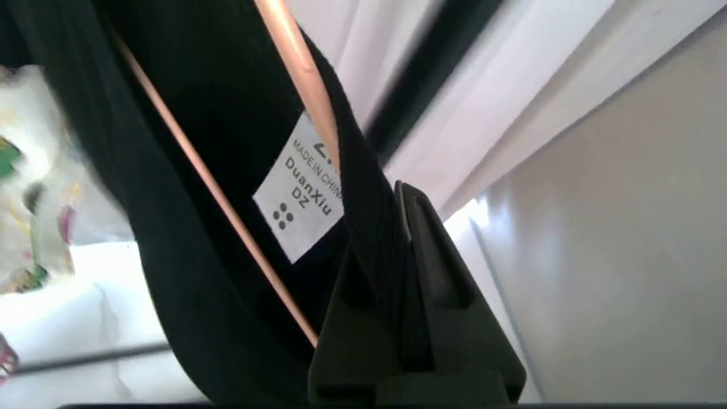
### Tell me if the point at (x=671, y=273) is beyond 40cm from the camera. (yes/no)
Yes

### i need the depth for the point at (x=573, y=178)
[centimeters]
110.1cm

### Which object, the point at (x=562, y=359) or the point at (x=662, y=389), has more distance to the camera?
The point at (x=562, y=359)

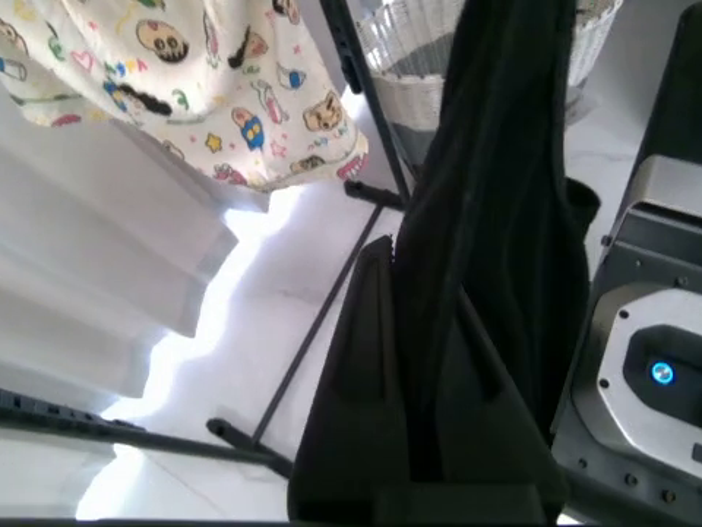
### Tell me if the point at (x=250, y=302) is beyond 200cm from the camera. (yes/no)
No

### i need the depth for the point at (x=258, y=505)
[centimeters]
107.0cm

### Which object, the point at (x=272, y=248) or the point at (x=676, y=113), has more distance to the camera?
The point at (x=272, y=248)

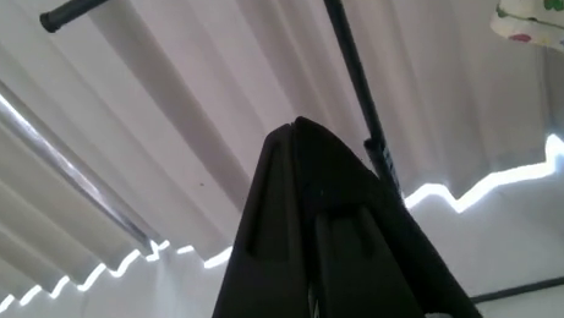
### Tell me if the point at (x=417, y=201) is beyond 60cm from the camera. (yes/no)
Yes

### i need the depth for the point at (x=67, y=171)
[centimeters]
116.8cm

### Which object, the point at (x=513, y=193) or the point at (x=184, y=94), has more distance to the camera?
The point at (x=513, y=193)

